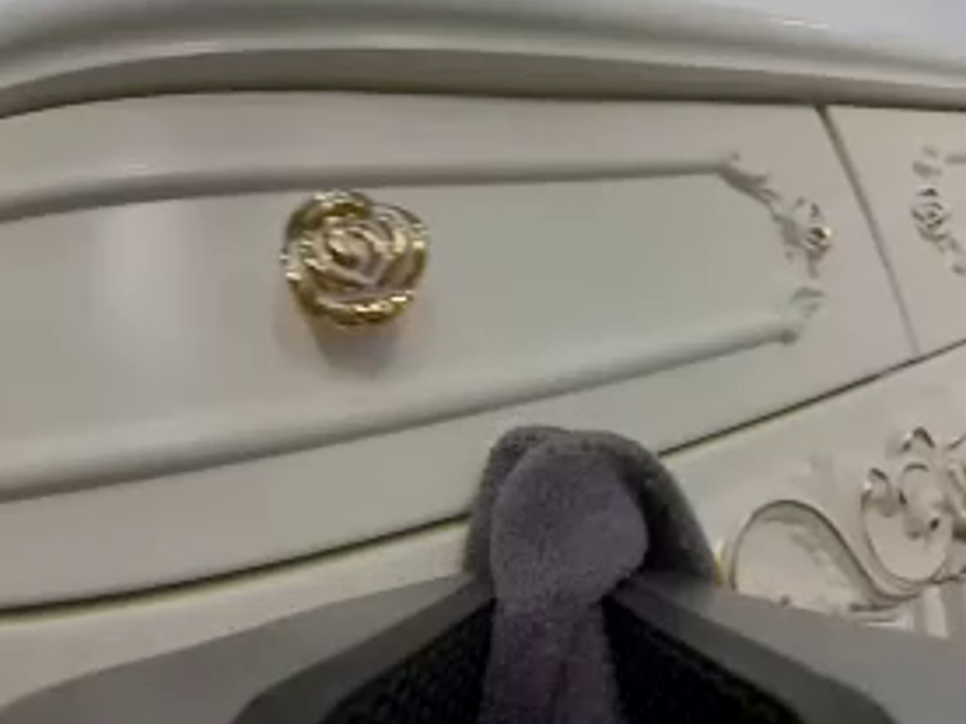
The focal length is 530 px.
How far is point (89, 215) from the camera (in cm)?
9.9
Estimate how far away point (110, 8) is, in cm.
10.0
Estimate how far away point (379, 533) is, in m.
0.108
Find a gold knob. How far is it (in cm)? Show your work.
Position in the image: (355, 257)
Edge pixels: (281, 258), (425, 258)
Apparent size = 425 - 281 = 144 px
True size ≈ 2.9 cm
Distance = focal length × true size / apparent size = 530 × 2.9 / 144 = 10.7 cm
